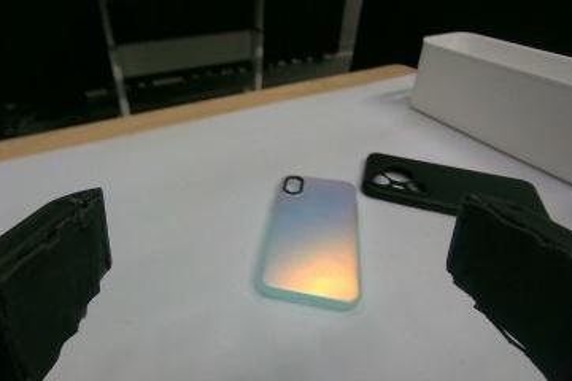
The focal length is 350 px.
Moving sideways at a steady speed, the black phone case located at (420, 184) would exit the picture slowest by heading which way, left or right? Left.
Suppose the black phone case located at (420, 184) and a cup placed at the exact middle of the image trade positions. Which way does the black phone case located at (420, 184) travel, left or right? Left.
